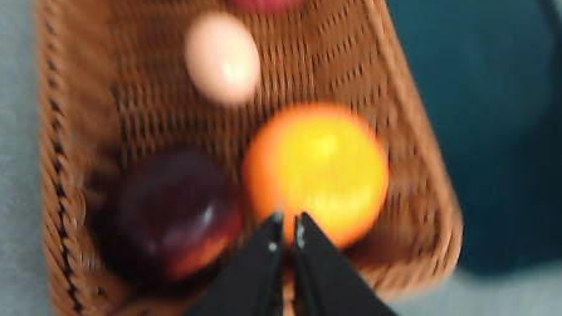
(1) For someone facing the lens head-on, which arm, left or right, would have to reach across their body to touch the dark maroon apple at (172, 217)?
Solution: Left
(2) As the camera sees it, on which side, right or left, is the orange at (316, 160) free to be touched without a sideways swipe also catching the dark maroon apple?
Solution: Right
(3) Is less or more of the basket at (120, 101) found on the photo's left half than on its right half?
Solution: More
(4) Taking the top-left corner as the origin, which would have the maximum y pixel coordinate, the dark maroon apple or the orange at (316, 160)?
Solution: The dark maroon apple
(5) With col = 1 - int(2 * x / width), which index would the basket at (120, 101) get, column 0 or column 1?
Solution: Column 1
